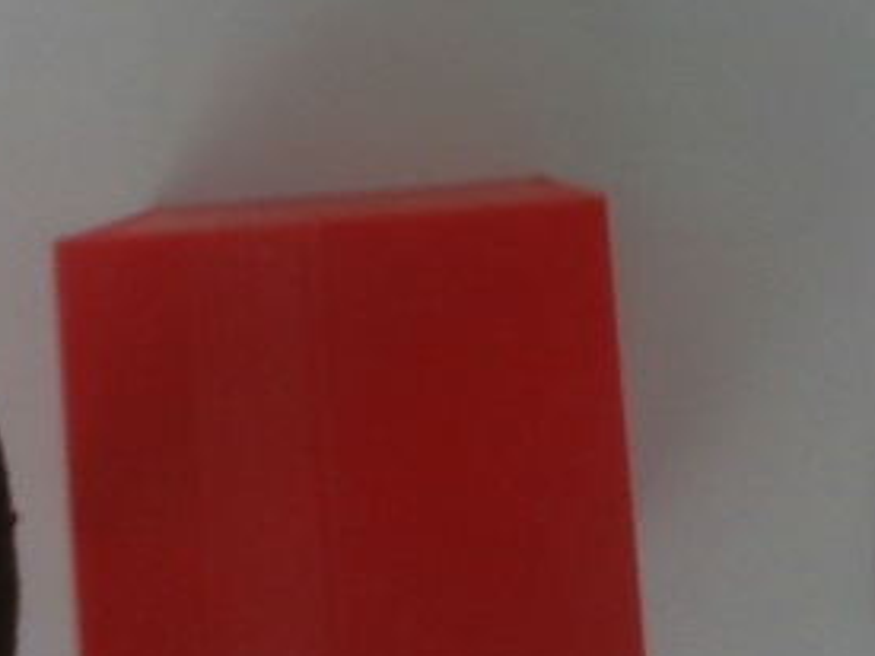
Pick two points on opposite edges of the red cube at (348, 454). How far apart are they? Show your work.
Actual size ≈ 5.3 cm
Opposite edges: (70, 473), (623, 437)
Apparent size = √((623 - 70)² + (473 - 437)²) = 554 px
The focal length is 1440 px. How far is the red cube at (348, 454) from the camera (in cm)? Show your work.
Distance from the camera = focal length · actual size / apparent size = 1440 · 5.3 / 554 = 13.8 cm
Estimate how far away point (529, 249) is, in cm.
14.0
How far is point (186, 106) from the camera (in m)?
0.175
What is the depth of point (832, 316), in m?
0.176
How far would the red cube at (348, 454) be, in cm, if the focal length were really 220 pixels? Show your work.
Distance from the camera = focal length · actual size / apparent size = 220 · 5.3 / 554 = 2.1 cm
